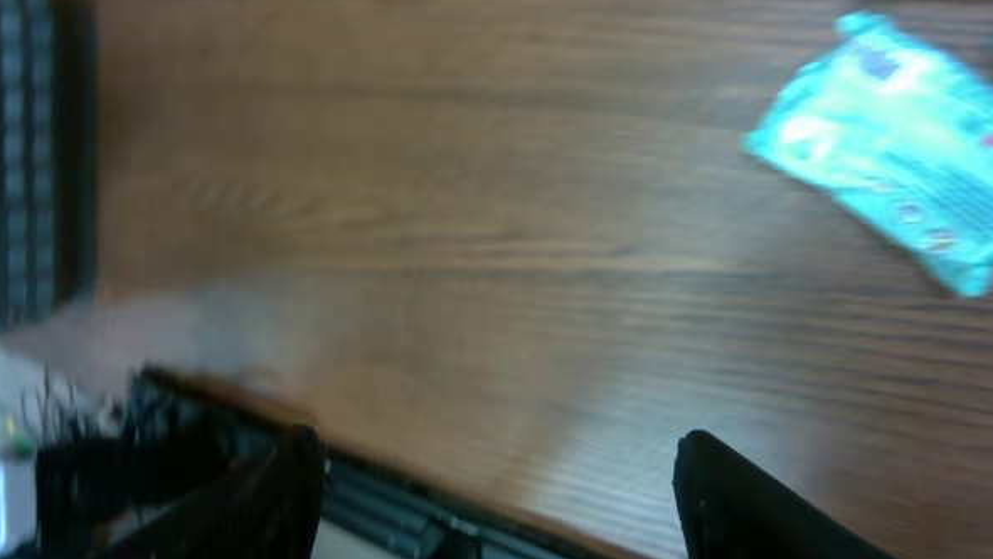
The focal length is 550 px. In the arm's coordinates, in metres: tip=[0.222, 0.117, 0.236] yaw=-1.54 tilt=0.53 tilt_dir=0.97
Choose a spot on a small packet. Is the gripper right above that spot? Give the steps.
Small packet: pixel (887, 125)
Where the gripper would land: (688, 268)
Gap right in the image ~ 0.086 m
Gap up in the image ~ 0.074 m
Image right, in the arm's axes = (cos(yaw), sin(yaw)) = (cos(-1.54), sin(-1.54)) = (0.031, -1.000)
Image up, in the arm's axes = (-sin(yaw), cos(yaw)) = (1.000, 0.031)
Move = gap right * image right + gap up * image up = 0.086 * (0.031, -1.000) + 0.074 * (1.000, 0.031) = (0.077, -0.084) m
Goal = tip + move = (0.222, 0.117) + (0.077, -0.084) = (0.299, 0.033) m
Length of the move = sqrt(0.077**2 + (-0.084)**2) = 0.114 m
Lined up (within 0.02 m)? 0.114 >= 0.02, so no
